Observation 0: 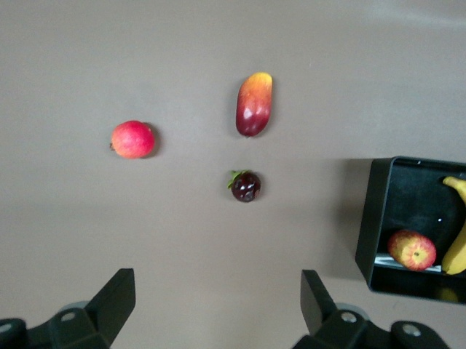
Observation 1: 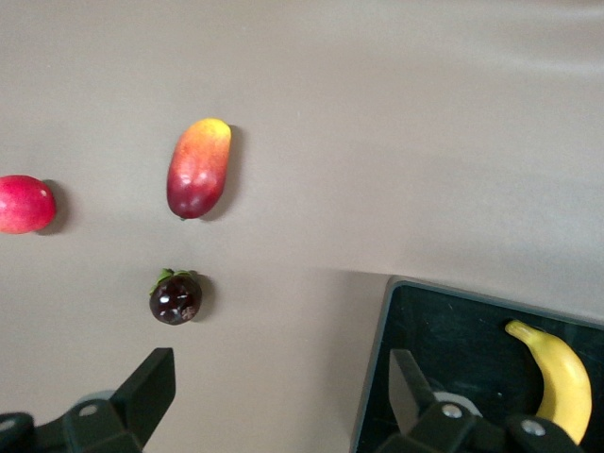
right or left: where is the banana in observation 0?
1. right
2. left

1

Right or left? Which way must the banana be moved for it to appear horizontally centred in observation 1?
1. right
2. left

2

